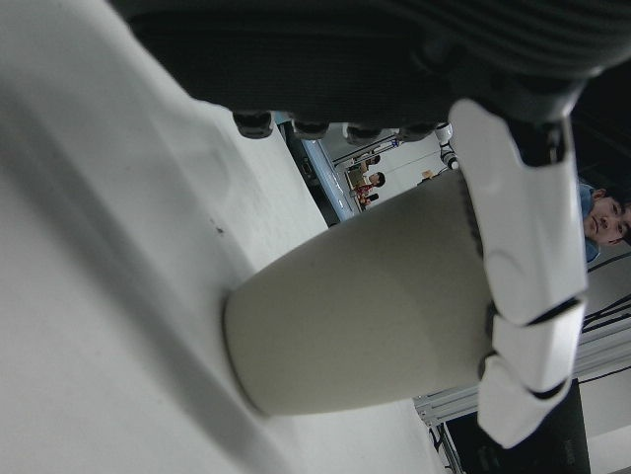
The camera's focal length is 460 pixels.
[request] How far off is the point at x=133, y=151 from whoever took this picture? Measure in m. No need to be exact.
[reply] 0.16
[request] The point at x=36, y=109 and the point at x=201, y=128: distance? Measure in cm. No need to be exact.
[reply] 13
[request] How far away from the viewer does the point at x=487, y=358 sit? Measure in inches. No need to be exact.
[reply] 5
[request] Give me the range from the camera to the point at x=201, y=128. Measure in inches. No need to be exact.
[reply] 9
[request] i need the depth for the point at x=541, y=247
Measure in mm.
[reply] 86
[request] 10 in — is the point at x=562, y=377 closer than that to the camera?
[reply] Yes.
